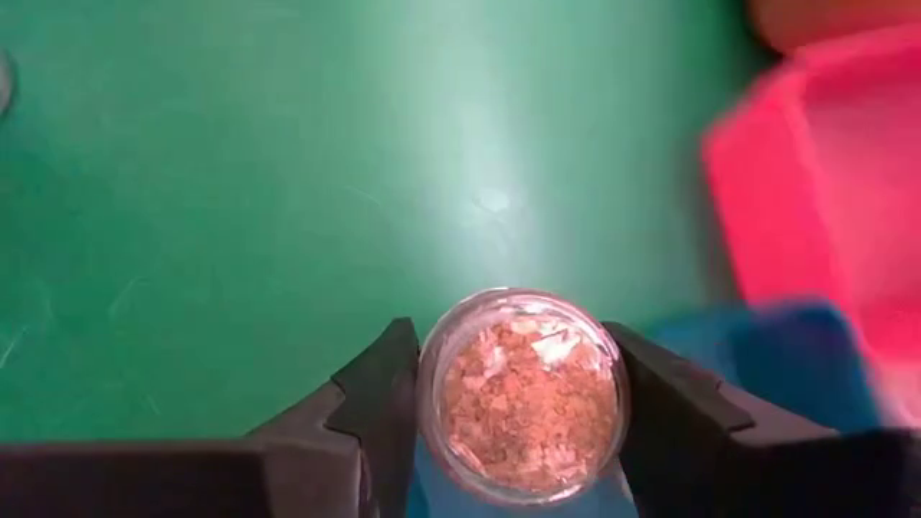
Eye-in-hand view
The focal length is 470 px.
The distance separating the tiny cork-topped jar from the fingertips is 1 in.
